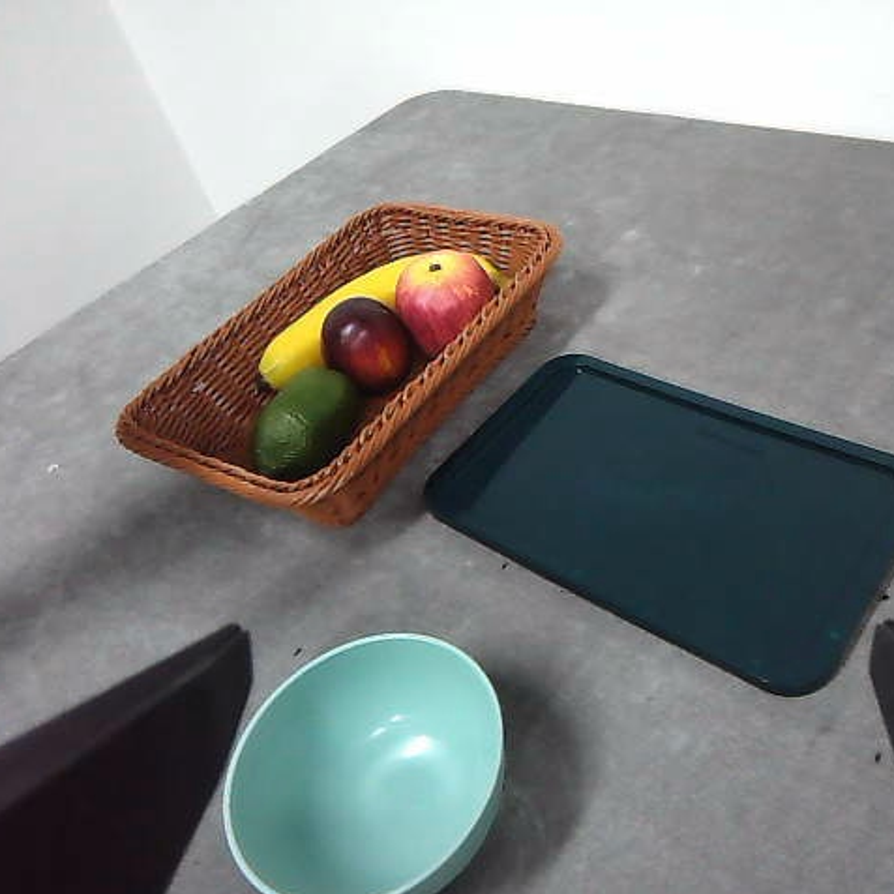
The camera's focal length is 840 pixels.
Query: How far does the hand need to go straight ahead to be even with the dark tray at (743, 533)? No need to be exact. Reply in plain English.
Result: 0.31 m from the fingertips.
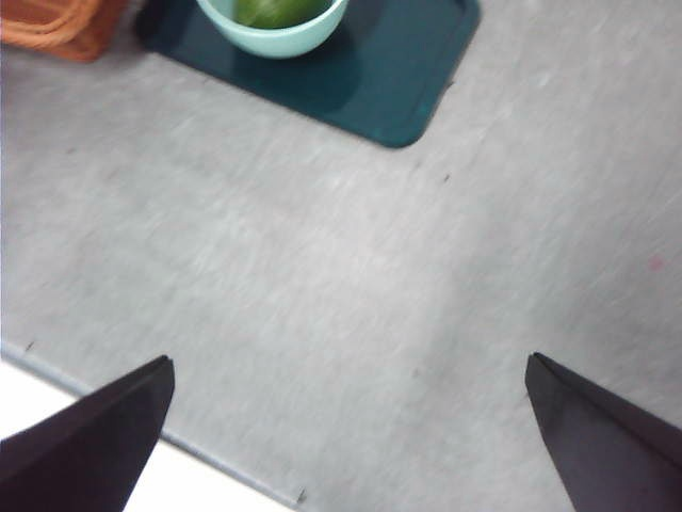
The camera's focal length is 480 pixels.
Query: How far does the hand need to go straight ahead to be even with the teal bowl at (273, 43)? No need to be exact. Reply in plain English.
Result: 0.28 m from the fingertips.
